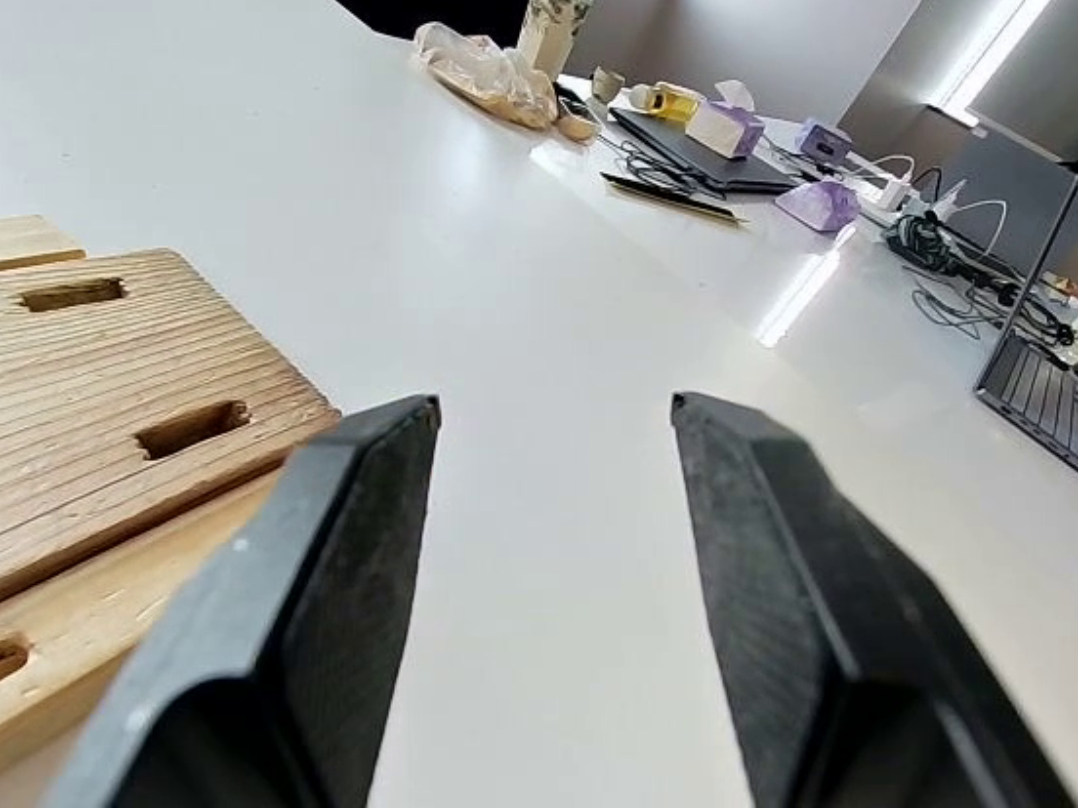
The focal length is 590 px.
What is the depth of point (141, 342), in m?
0.220
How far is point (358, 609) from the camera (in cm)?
6.7
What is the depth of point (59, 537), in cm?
15.6
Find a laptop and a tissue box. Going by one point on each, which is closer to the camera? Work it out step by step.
Laptop: at (1026, 383), depth ~ 69.2 cm
Tissue box: at (731, 129), depth ~ 92.3 cm
Depths: 69.2 < 92.3
Closer to the camera: laptop
